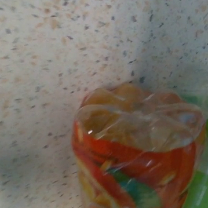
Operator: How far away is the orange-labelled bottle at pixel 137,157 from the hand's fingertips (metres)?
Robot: It measures 0.020 metres.
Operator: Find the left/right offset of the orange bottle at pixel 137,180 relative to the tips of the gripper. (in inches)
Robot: Probably 0.5 inches right.
